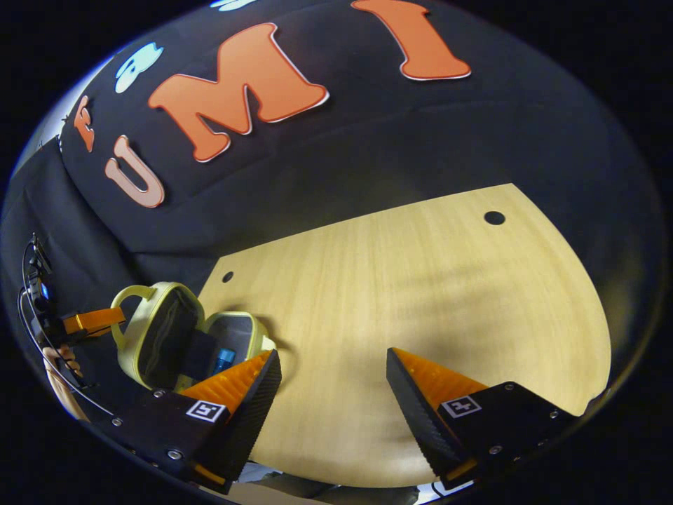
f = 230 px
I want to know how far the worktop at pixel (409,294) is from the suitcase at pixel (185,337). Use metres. 0.533
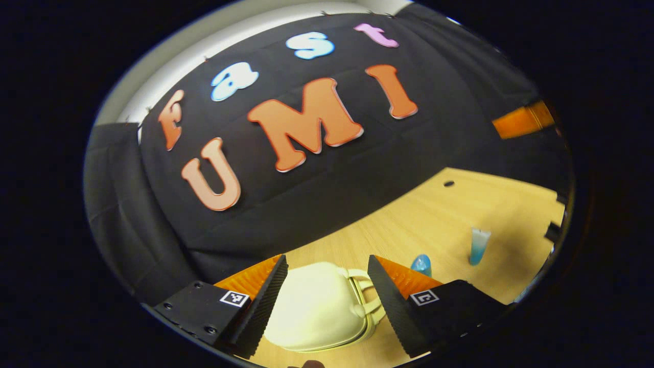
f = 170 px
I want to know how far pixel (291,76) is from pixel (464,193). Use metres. 0.879
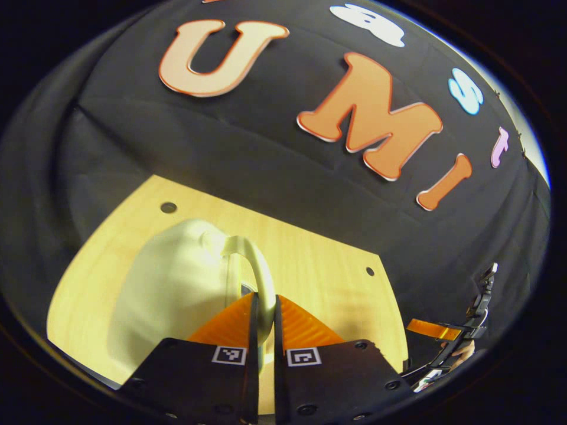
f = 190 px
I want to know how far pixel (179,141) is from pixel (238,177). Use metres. 0.242
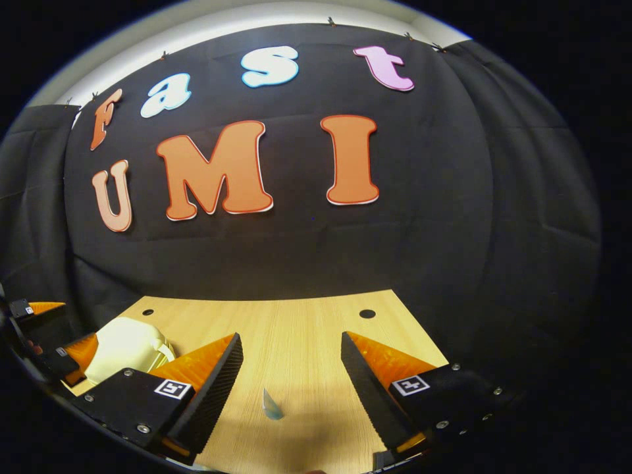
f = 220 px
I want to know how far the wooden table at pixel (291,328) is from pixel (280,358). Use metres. 0.134
